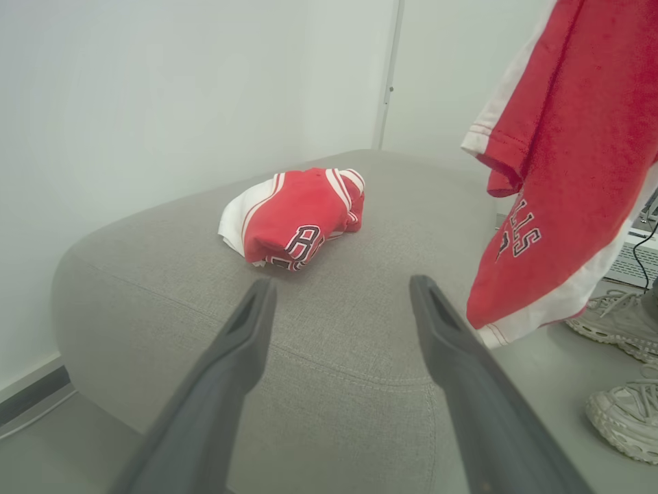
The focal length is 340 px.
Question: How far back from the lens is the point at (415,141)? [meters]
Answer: 1.440 m.

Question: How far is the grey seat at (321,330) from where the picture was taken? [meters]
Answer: 0.318 m.

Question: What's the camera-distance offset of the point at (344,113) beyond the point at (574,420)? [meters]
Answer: 0.605 m.

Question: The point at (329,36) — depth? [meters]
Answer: 0.983 m.

